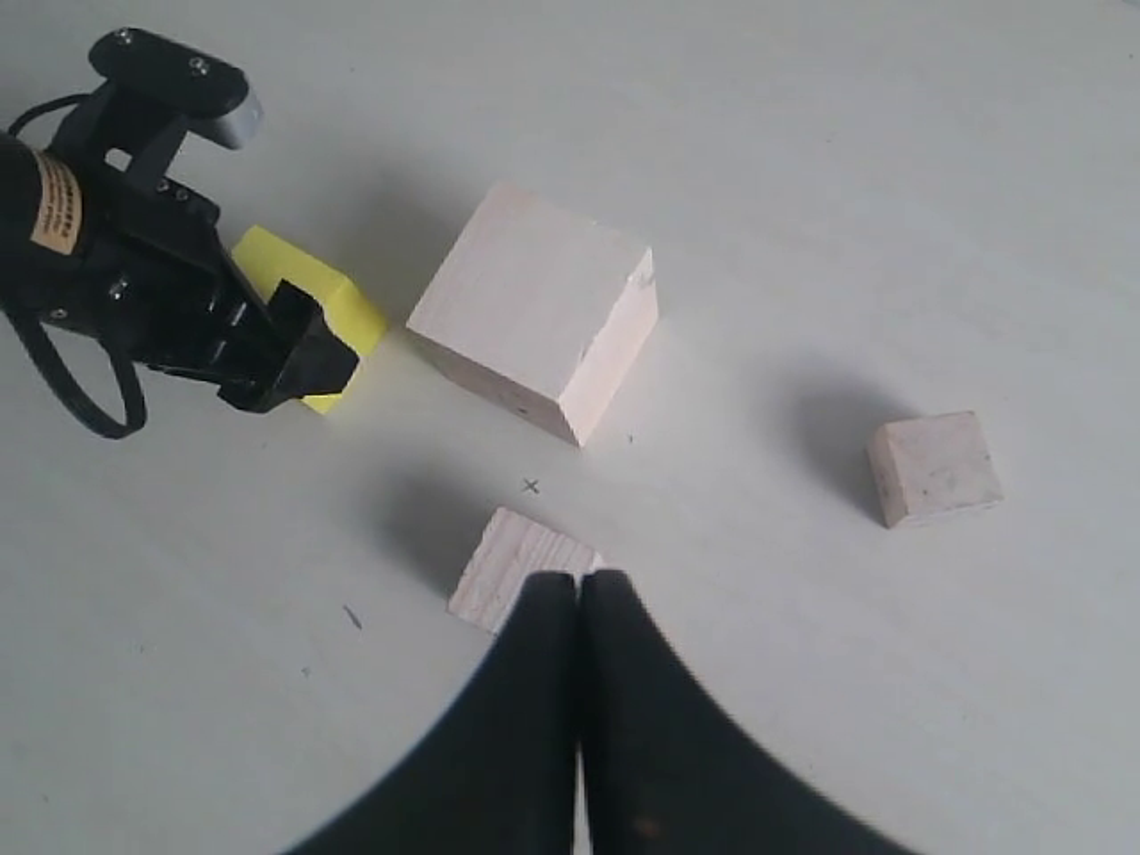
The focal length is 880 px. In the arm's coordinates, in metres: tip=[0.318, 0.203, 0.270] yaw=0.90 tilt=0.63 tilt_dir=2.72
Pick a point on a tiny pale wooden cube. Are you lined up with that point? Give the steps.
Tiny pale wooden cube: pixel (932, 464)
Where the gripper would land, going straight down: (670, 624)
Error right in the picture ≈ 0.112 m
Error up in the picture ≈ 0.067 m
Picture right, in the arm's axes = (cos(yaw), sin(yaw)) = (cos(0.90), sin(0.90)) = (0.622, 0.783)
Picture up, in the arm's axes = (-sin(yaw), cos(yaw)) = (-0.783, 0.622)
Move = error right · picture right + error up · picture up = 0.112 · (0.622, 0.783) + 0.067 · (-0.783, 0.622) = (0.017, 0.129) m
Goal = tip + move = (0.318, 0.203) + (0.017, 0.129) = (0.335, 0.332) m
Length of the move = √(0.017² + 0.129²) = 0.130 m
Lined up (within 0.02 m)? 0.130 ≥ 0.02, so no
